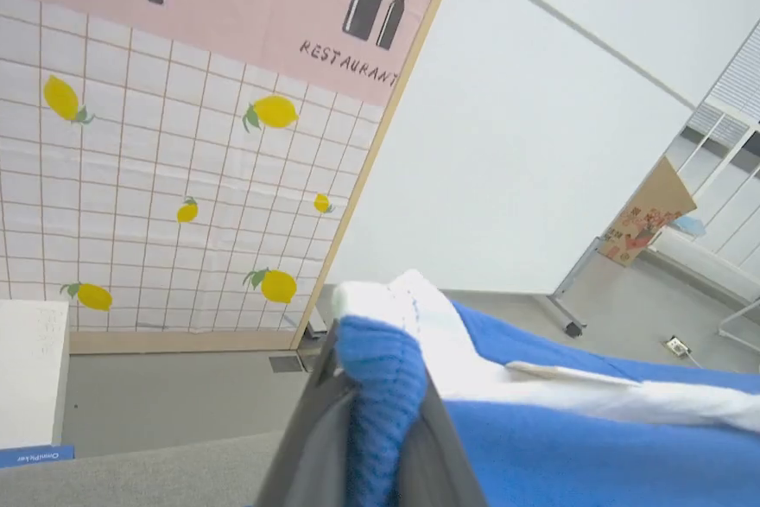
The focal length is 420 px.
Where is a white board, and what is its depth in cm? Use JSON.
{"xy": [532, 130], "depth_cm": 111.4}
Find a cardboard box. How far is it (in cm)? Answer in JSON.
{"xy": [662, 201], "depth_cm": 245.2}
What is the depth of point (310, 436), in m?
0.067
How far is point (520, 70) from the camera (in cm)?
97.7
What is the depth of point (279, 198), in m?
0.750
